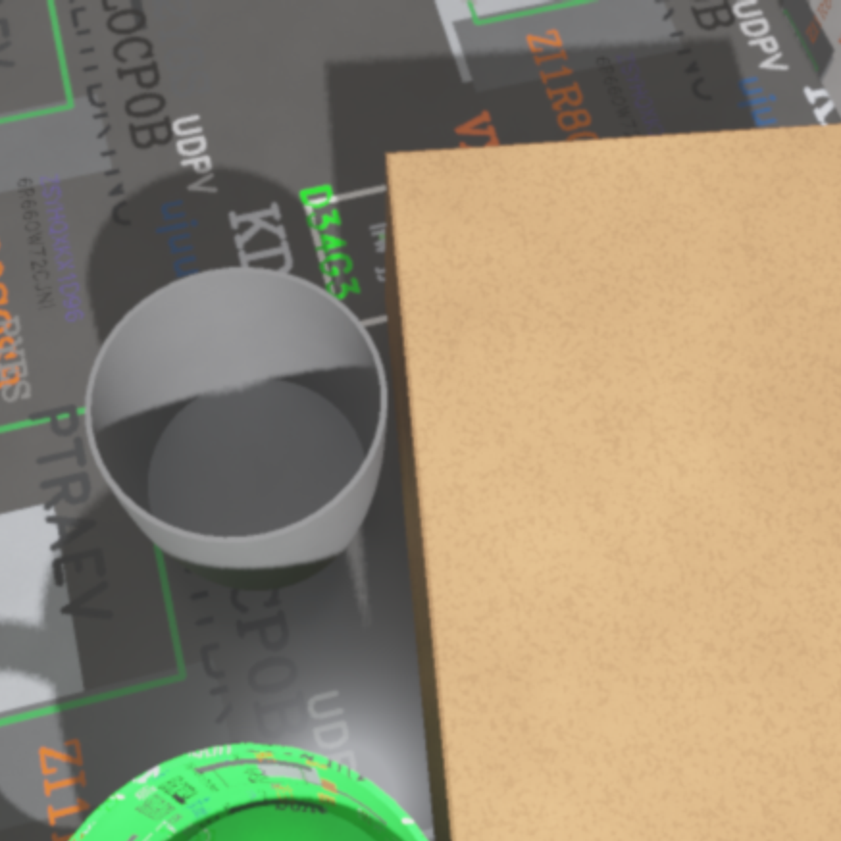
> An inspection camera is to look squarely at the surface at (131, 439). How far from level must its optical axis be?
around 6°
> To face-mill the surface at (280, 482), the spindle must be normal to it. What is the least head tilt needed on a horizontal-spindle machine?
around 90°
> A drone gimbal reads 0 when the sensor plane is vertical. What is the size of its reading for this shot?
around 67°
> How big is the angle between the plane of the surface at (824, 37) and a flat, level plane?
around 90°
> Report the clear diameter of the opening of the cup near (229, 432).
around 7cm
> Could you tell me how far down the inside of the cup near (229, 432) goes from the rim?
around 5cm
